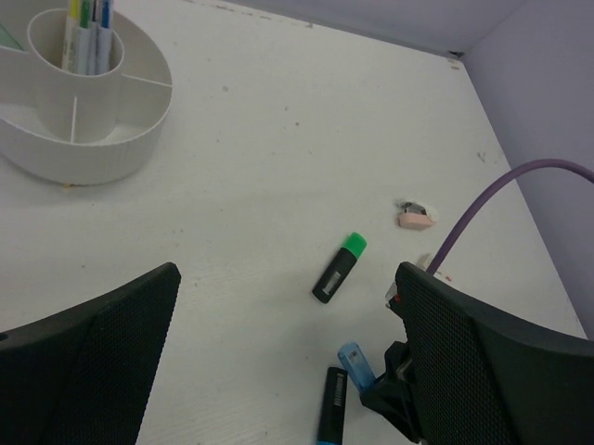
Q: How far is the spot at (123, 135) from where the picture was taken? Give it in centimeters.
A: about 34.7 centimeters
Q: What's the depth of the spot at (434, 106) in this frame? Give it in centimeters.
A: about 71.9 centimeters
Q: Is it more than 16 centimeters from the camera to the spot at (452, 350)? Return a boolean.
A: false
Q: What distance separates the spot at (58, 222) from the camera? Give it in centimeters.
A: about 32.4 centimeters
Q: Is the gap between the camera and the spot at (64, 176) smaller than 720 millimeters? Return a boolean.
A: true
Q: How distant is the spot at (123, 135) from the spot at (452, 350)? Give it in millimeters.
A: about 351 millimeters
